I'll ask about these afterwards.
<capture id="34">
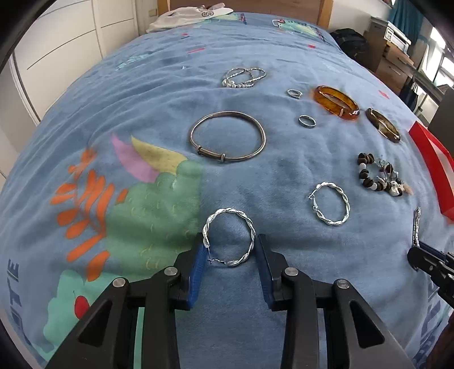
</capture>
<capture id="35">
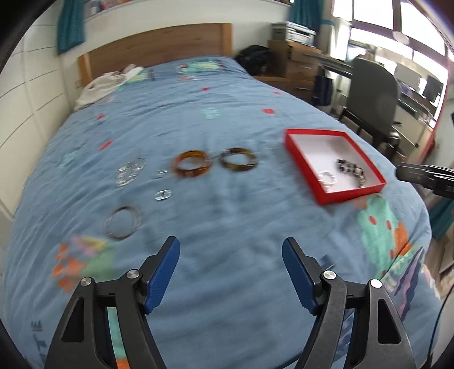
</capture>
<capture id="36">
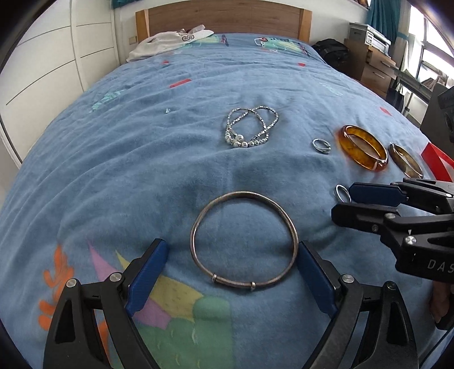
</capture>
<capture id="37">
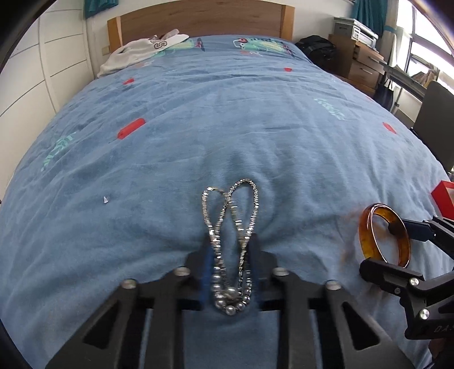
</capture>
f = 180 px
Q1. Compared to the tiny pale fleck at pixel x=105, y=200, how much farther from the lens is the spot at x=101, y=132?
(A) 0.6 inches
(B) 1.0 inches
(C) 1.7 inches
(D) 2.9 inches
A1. (D)

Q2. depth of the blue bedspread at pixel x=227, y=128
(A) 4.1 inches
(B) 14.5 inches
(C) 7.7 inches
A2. (C)

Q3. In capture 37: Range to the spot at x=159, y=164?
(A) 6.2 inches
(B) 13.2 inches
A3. (A)

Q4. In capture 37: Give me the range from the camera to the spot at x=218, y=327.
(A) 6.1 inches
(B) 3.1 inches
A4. (B)

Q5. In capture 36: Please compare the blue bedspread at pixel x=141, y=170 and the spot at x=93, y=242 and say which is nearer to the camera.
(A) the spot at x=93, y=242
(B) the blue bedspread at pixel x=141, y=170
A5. (A)

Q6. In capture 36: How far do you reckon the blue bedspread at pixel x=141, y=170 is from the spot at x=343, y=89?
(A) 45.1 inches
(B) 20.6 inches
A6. (B)

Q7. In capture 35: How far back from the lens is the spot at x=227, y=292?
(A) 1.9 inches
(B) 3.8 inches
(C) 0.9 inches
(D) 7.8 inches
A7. (D)

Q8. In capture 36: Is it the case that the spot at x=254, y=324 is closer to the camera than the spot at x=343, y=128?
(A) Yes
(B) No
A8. (A)

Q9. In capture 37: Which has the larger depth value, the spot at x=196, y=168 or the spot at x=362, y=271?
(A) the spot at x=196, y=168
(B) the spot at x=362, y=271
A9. (A)

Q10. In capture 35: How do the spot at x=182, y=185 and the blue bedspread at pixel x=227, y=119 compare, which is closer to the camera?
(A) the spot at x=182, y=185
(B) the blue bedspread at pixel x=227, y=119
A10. (A)

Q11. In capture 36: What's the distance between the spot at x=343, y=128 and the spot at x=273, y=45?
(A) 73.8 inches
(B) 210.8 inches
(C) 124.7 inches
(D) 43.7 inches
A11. (D)

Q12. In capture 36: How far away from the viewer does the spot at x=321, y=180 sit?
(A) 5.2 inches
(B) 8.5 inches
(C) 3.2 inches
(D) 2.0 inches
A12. (A)

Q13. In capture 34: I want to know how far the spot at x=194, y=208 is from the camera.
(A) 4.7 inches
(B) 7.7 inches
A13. (A)

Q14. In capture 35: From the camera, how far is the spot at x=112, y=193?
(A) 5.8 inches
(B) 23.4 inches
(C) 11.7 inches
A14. (C)

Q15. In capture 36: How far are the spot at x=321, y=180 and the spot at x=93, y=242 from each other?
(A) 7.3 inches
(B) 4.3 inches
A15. (A)

